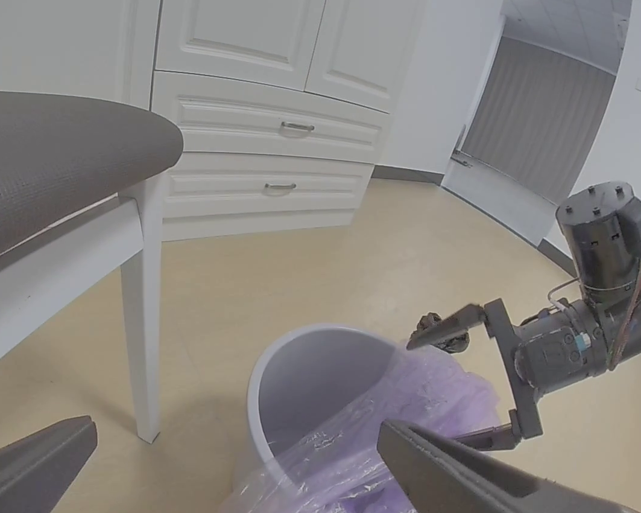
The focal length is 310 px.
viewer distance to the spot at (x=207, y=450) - 39.7 cm
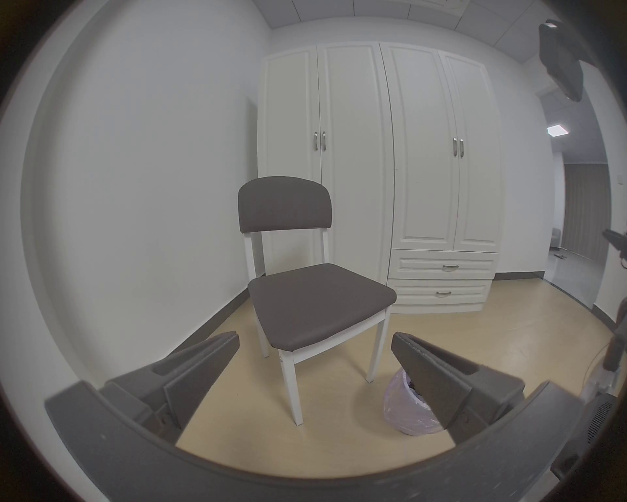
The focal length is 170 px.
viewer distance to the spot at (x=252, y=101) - 108.7 cm
